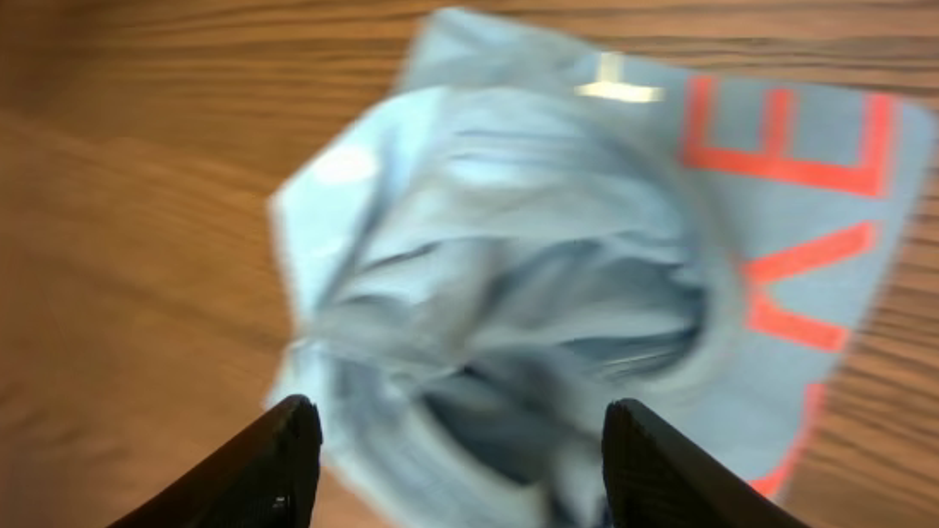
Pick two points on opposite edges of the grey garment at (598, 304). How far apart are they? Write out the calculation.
Physical size ≈ 22.7 cm
Edge pixels: (277, 236), (839, 356)
Size in pixels = sqrt((839 - 277)^2 + (356 - 236)^2) = 575 px
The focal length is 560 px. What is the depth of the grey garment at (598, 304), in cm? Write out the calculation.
Distance = focal length * physical size / size in pixels = 560 * 22.7 / 575 = 22.1 cm
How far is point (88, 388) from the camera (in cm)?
30.7
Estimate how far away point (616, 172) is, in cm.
20.2
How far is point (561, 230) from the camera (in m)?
0.200
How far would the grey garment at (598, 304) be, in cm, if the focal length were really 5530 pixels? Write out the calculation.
Distance = focal length * physical size / size in pixels = 5530 * 22.7 / 575 = 218.3 cm
